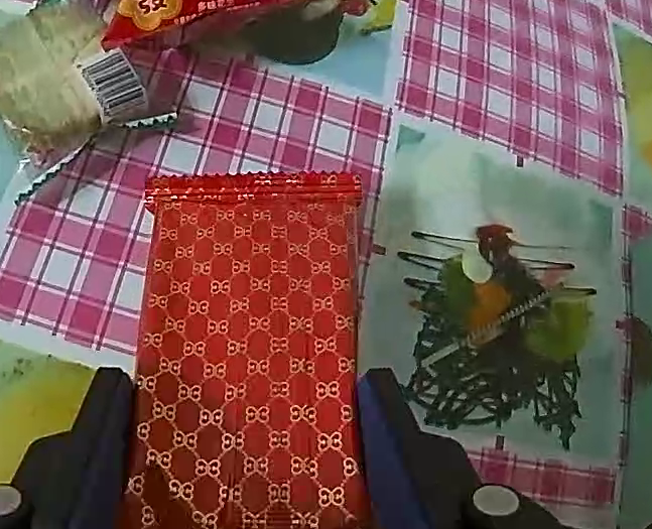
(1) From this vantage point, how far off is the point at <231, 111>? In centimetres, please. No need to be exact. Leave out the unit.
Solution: 22
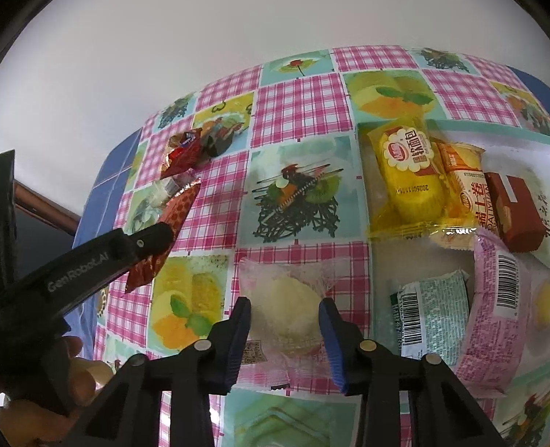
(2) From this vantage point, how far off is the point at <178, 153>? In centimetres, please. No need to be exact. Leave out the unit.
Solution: 25
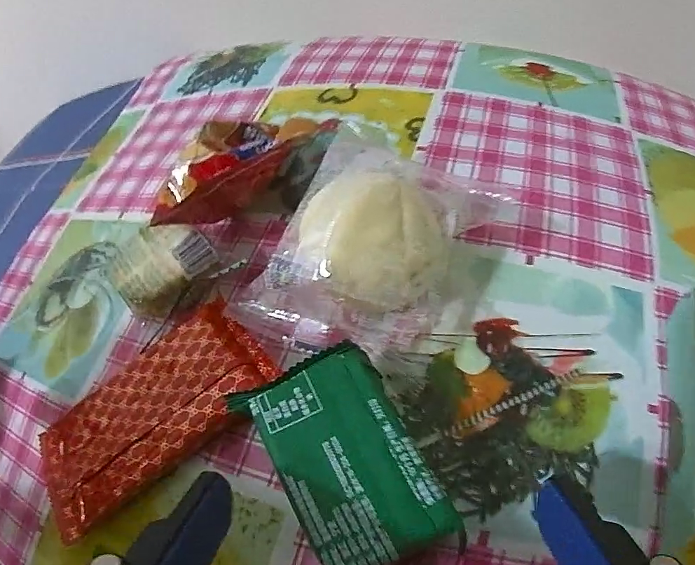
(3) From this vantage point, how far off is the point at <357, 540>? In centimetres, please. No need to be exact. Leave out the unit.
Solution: 10
